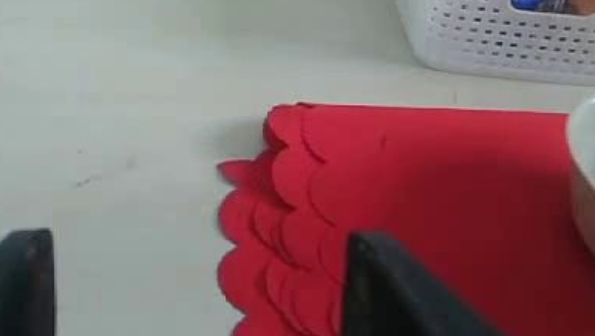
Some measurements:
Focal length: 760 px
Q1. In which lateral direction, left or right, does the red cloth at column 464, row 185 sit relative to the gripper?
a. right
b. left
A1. a. right

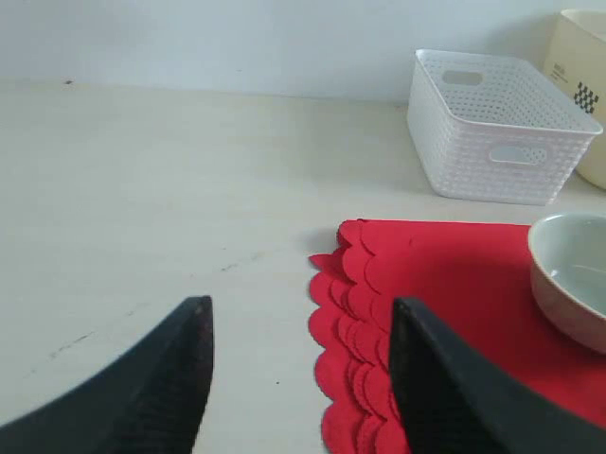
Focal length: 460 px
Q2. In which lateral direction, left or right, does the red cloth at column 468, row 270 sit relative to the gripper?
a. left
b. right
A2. b. right

